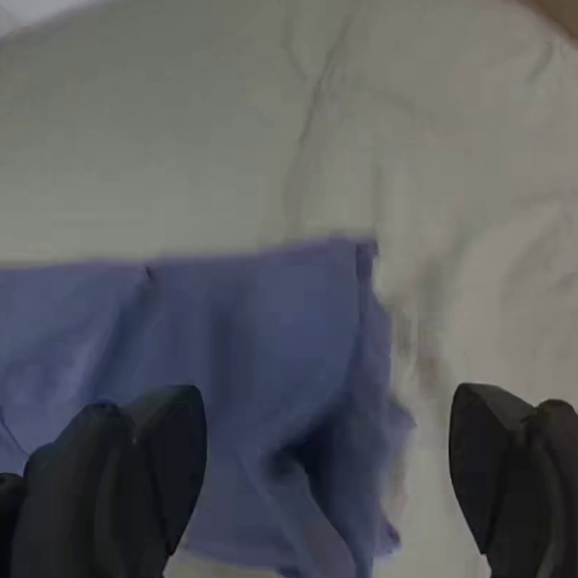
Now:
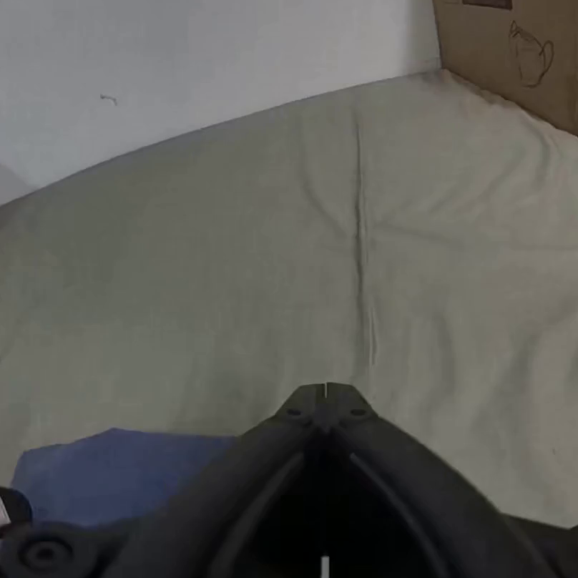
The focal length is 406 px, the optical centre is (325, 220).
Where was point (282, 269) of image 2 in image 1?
[234, 107]
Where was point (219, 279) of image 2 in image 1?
[171, 111]
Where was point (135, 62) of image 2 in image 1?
out of view
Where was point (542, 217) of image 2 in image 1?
[525, 110]
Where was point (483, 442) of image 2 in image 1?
[387, 320]
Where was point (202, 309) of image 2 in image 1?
[145, 137]
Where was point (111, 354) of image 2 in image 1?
[49, 176]
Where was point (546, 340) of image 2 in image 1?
[491, 231]
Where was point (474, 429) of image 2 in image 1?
[382, 304]
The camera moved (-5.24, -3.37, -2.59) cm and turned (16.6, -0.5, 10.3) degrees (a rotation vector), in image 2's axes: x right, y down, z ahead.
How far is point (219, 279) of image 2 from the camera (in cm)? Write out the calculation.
Match in image 1: (171, 111)
Lens distortion: too large to triangulate
Depth by eye ≈ 46.3 cm
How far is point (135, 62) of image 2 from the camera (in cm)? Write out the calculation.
Match in image 1: out of view, so can't triangulate
Depth by eye ≈ 93.5 cm
